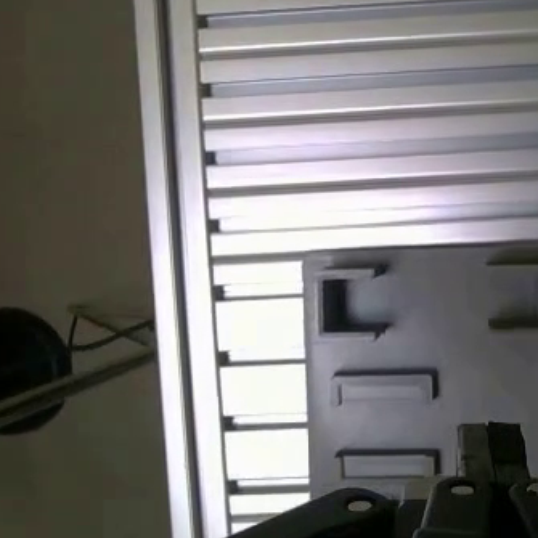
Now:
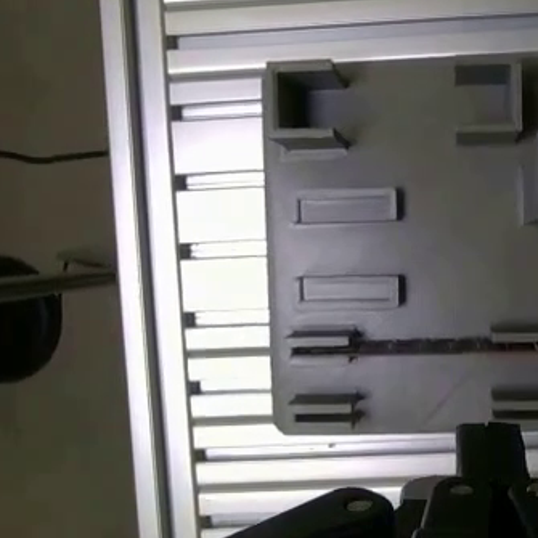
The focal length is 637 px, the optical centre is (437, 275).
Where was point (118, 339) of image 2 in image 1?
[132, 391]
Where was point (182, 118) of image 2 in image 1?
[225, 297]
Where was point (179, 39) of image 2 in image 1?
[221, 222]
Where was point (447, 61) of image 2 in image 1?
[478, 252]
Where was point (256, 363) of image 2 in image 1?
hidden
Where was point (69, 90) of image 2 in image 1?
[81, 146]
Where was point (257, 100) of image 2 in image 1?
[297, 282]
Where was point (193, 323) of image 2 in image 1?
[237, 489]
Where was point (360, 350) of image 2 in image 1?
hidden
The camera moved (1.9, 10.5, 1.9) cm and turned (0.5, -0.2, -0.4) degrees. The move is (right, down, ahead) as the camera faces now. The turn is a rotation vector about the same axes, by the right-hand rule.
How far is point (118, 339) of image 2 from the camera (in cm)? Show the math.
Match in image 1: (132, 391)
Lens distortion: small
With the camera's turn undone = (132, 391) rotated by (-0.5, 0.2, 0.4) degrees = (133, 394)
Disparity in y = 394 - 339 = 55 px
Pixels from centre = 394 - 275 = 119 px
Depth = (focal length * move down - pixels from centre * move ahead) / disparity = (637 * 10.5 - 119 * 1.9) / 55 = (6688.5 - 226.1) / 55 = 6462.4 / 55 = 117.5 cm
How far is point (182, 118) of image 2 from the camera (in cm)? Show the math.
Match in image 1: (225, 297)
Lens distortion: small
With the camera's turn undone = (225, 297) rotated by (-0.5, 0.2, 0.4) degrees = (227, 301)
Disparity in y = 301 - 118 = 183 px
Pixels from centre = 301 - 275 = 26 px
Depth = (focal length * move down - pixels from centre * move ahead) / disparity = (637 * 10.5 - 26 * 1.9) / 183 = (6688.5 - 49.4) / 183 = 6639.1 / 183 = 36.3 cm
